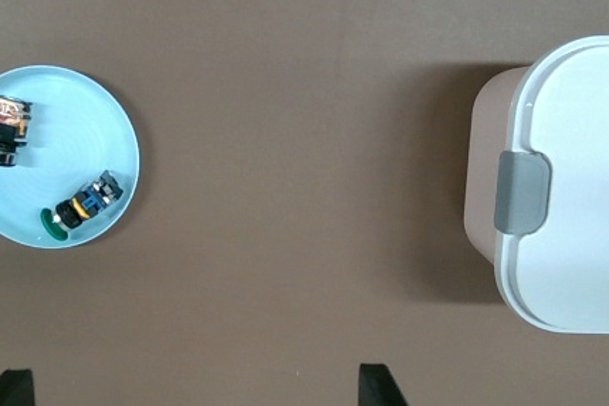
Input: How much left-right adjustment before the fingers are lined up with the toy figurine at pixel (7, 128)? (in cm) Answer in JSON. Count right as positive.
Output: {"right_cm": -21.0}
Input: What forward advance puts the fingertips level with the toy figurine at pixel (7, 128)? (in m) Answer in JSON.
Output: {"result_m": 0.373}
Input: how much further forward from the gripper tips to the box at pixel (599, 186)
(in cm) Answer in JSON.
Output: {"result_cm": 26.0}
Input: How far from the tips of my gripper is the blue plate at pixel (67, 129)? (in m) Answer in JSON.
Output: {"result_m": 0.438}
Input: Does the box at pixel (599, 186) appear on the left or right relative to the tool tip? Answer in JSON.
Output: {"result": "right"}
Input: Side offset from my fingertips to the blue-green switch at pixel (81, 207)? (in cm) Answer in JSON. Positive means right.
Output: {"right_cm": -13.9}
